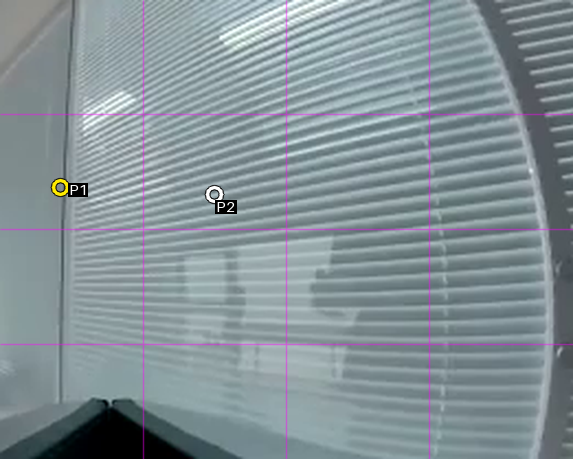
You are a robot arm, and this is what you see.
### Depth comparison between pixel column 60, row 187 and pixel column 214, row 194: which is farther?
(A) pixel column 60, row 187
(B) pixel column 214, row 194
(A)

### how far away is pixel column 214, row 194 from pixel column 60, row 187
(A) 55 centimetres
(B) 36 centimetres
(A)

